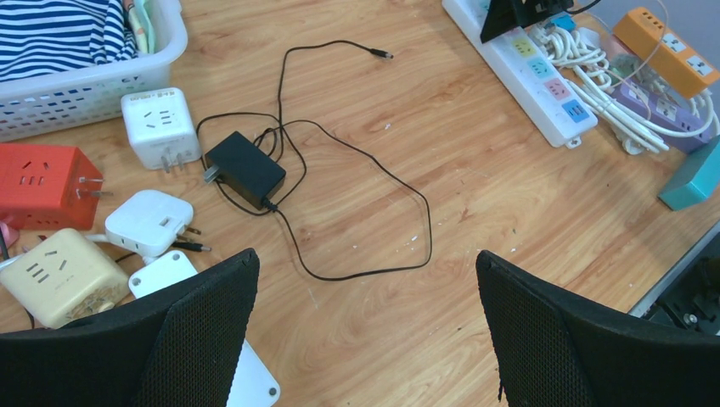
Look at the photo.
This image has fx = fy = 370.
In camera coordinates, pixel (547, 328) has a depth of 8.8 cm.
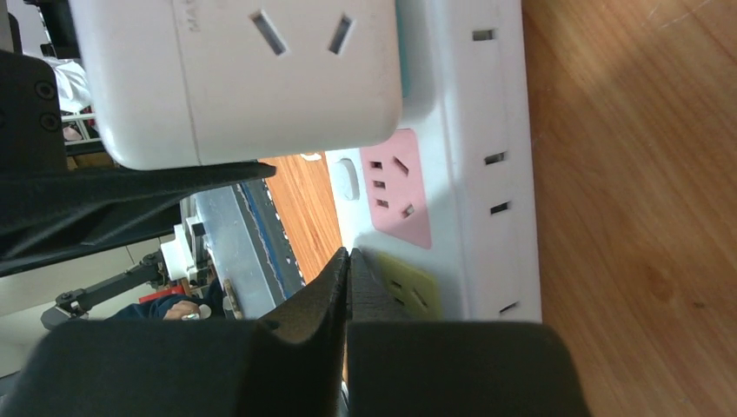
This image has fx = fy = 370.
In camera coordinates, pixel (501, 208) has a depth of 9.8 cm.
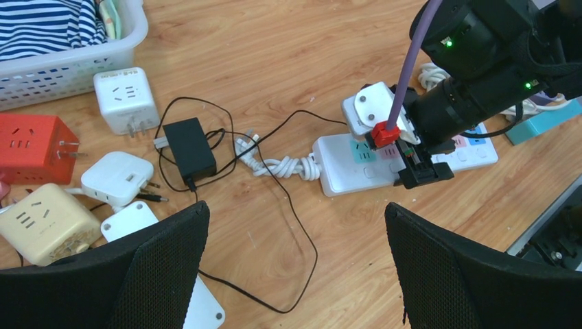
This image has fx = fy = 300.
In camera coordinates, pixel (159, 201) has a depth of 35.4 cm.
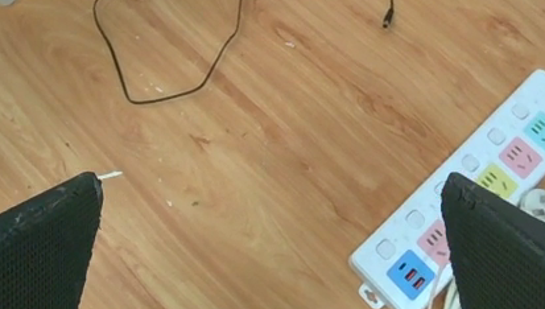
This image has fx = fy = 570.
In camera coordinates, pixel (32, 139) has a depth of 59.0 cm.
